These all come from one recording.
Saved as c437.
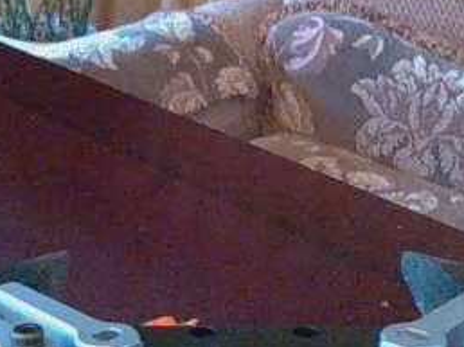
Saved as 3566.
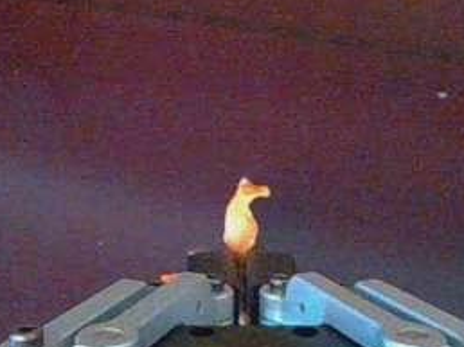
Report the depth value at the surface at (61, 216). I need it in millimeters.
249 mm
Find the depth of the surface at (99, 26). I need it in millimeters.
327 mm
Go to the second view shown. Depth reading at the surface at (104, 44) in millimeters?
317 mm
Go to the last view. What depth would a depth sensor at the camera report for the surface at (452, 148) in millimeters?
255 mm
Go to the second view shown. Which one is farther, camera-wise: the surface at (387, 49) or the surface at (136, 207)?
The surface at (387, 49)
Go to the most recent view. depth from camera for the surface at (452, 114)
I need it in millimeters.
266 mm
